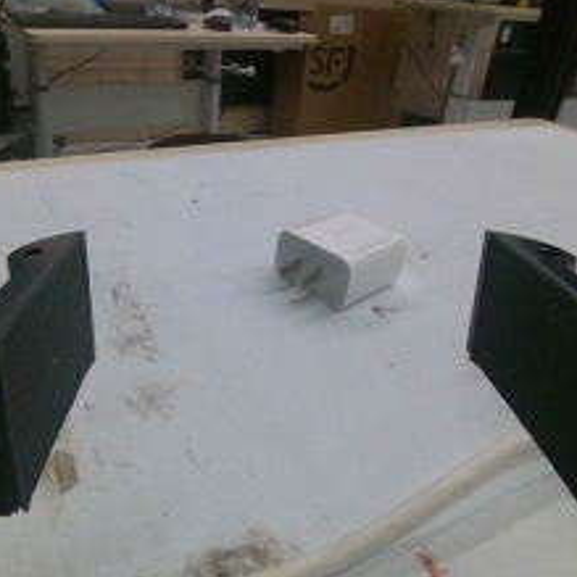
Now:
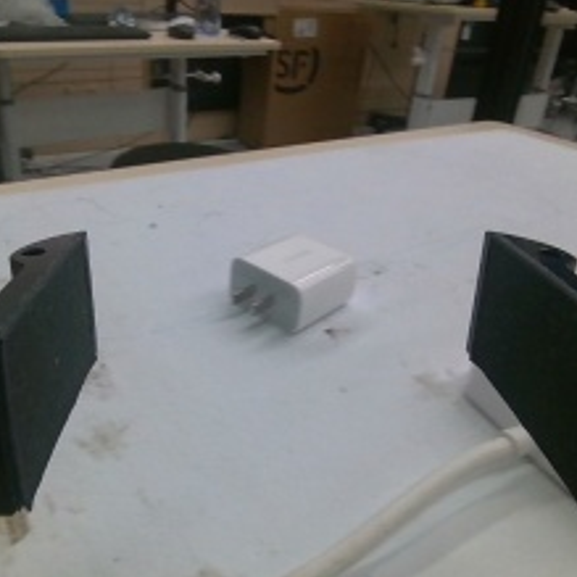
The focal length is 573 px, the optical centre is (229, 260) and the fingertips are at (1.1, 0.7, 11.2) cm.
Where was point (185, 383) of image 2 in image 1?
[231, 350]
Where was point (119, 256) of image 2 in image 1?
[163, 229]
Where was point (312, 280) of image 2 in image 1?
[361, 256]
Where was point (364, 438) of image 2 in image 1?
[415, 413]
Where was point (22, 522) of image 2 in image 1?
[71, 473]
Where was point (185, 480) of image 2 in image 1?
[233, 443]
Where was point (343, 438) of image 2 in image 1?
[393, 412]
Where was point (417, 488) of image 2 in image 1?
[473, 462]
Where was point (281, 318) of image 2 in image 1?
[327, 294]
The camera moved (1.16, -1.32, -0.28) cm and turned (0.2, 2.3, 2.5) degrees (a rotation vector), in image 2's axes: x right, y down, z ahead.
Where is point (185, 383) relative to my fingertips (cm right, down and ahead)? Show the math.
In image 1: (231, 350)
Lens distortion: small
Corrected for the turn = (231, 350) rotated by (-0.2, -2.3, -2.5) degrees = (212, 352)
Disparity in y = 352 - 383 = -31 px
Pixels from centre = 352 - 260 = 92 px
Depth = (focal length × move down - pixels from centre × move ahead) / disparity = (573 × (-1.32) - 92 × (-0.28)) / (-31) = (-756.36 - (-25.76)) / (-31) = -730.6 / (-31) = 23.6 cm
Right of the camera = (x - centre x) × depth / focal length = (185 - 229) × 23.6 / 573 = -1.8 cm
Down from the camera = (y - centre y) × depth / focal length = (383 - 260) × 23.6 / 573 = 5.1 cm
Offset = (right, down, depth) - fingertips = (-1.8, 5.1, 23.6) - (1.1, 0.7, 11.2) = (-2.9, 4.4, 12.4) cm
Would the fingertips close on that exact spot? no
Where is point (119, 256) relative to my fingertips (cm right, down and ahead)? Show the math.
In image 1: (163, 229)
Lens distortion: small
Corrected for the turn = (163, 229) rotated by (-0.2, -2.3, -2.5) degrees = (138, 234)
Disparity in y = 234 - 256 = -22 px
Pixels from centre = 234 - 260 = -26 px
Depth = (focal length × move down - pixels from centre × move ahead) / disparity = (573 × (-1.32) - (-26) × (-0.28)) / (-22) = (-756.36 - 7.28) / (-22) = -763.64 / (-22) = 34.7 cm
Right of the camera = (x - centre x) × depth / focal length = (119 - 229) × 34.7 / 573 = -6.7 cm
Down from the camera = (y - centre y) × depth / focal length = (256 - 260) × 34.7 / 573 = -0.2 cm
Offset = (right, down, depth) - fingertips = (-6.7, -0.2, 34.7) - (1.1, 0.7, 11.2) = (-7.8, -0.9, 23.5) cm
Would the fingertips close on that exact spot? no
